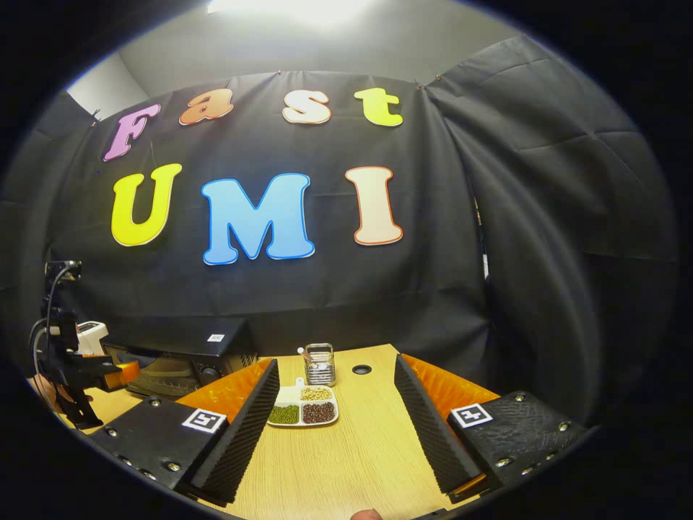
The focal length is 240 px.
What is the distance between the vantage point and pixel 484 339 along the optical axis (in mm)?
735

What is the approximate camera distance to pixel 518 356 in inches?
22.76

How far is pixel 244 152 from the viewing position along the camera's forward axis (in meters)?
0.634

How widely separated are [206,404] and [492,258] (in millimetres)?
867

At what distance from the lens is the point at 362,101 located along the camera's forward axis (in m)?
0.742

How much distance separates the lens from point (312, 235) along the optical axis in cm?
67.3

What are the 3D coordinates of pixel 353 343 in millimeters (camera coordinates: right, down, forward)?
(25, 304, 700)

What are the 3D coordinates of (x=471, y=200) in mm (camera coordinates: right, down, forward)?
(476, -256, 760)

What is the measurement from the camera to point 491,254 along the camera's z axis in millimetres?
711

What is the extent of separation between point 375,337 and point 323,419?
406 millimetres

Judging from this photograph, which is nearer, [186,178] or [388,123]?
[186,178]

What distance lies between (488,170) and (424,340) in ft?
2.434

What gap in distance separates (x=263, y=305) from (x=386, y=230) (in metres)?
0.462

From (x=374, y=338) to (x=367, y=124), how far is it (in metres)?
0.869

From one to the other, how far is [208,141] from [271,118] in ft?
0.808

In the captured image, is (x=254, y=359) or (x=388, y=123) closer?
(x=254, y=359)

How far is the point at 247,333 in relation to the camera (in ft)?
1.670

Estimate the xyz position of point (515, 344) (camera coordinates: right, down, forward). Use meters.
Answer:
(0.601, 0.325, 0.601)

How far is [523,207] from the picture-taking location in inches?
22.91

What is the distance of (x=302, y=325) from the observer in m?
0.664
